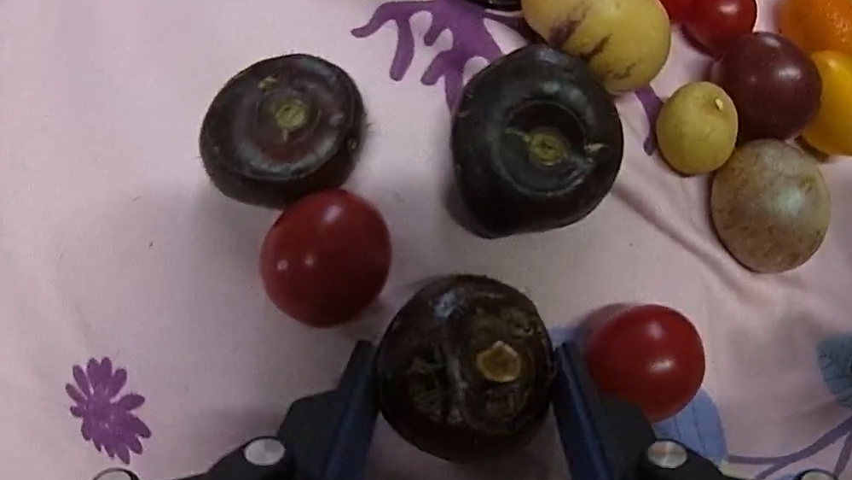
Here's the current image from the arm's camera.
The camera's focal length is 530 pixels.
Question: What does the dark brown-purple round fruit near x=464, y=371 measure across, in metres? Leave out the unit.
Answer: 0.039

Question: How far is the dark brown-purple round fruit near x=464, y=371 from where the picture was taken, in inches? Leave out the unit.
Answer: 4.1

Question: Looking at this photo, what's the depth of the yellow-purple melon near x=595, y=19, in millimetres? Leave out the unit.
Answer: 123

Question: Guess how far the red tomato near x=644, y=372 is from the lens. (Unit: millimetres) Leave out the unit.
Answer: 115

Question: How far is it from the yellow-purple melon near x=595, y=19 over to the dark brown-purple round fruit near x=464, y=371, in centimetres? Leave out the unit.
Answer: 9.0

